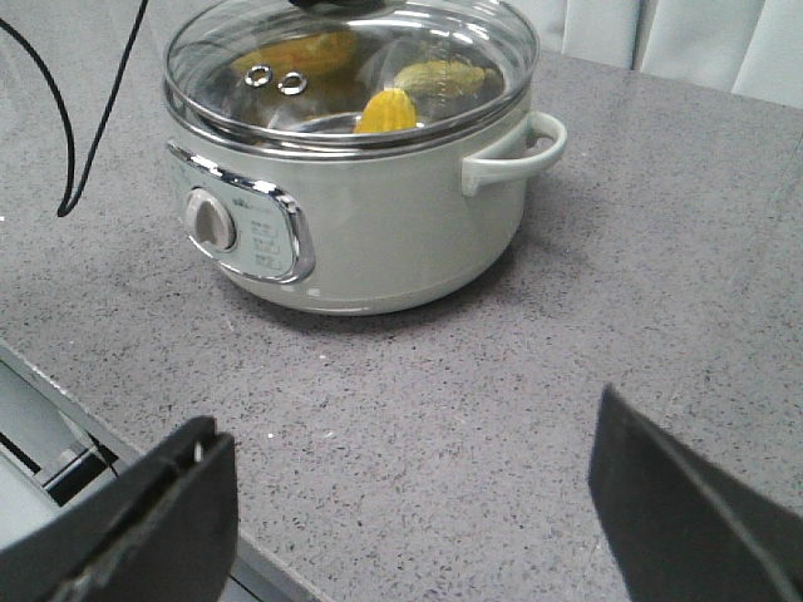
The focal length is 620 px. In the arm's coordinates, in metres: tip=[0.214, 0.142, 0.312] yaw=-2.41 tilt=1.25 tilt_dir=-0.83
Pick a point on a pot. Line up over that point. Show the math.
Pot: pixel (353, 163)
Where the gripper would land: below the image
Gap right in the image ≈ -0.029 m
Gap up in the image ≈ 0.219 m
Image right, in the arm's axes = (cos(yaw), sin(yaw)) = (cos(-2.41), sin(-2.41)) = (-0.744, -0.668)
Image up, in the arm's axes = (-sin(yaw), cos(yaw)) = (0.668, -0.744)
Move = gap right × image right + gap up × image up = -0.029 × (-0.744, -0.668) + 0.219 × (0.668, -0.744) = (0.168, -0.144) m
New position = tip + move = (0.214, 0.142) + (0.168, -0.144) = (0.382, -0.002) m
Length of the move = √(0.168² + (-0.144)²) = 0.221 m
Lined up to begin with (within 0.02 m)? 0.221 ≥ 0.02, so no
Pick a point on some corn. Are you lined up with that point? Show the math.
Corn: pixel (389, 112)
Where the gripper would land: below the image
Gap right in the image ≈ -0.014 m
Gap up in the image ≈ 0.365 m
Image right, in the arm's axes = (cos(yaw), sin(yaw)) = (cos(-2.41), sin(-2.41)) = (-0.744, -0.668)
Image up, in the arm's axes = (-sin(yaw), cos(yaw)) = (0.668, -0.744)
Move = gap right × image right + gap up × image up = -0.014 × (-0.744, -0.668) + 0.365 × (0.668, -0.744) = (0.254, -0.262) m
New position = tip + move = (0.214, 0.142) + (0.254, -0.262) = (0.468, -0.120) m
Length of the move = √(0.254² + (-0.262)²) = 0.365 m
Lined up (within 0.02 m)? 0.365 ≥ 0.02, so no
